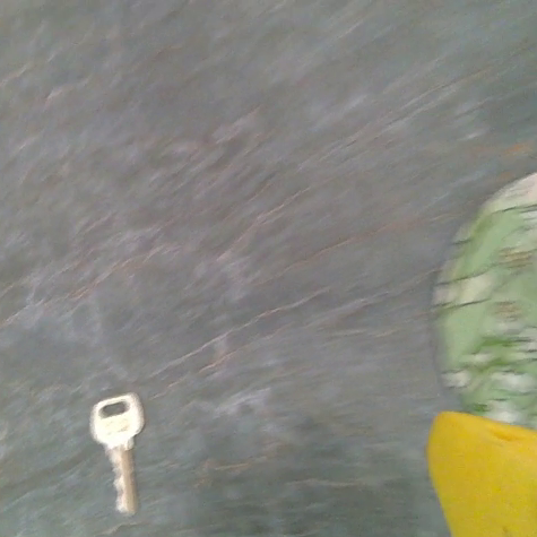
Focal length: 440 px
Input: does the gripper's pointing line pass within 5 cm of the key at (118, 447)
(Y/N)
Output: N
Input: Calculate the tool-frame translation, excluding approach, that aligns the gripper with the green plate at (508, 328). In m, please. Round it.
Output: right: 0.13, then down: 0.03
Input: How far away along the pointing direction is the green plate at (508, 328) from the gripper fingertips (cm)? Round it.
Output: 9
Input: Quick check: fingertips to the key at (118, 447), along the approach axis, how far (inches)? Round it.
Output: 3
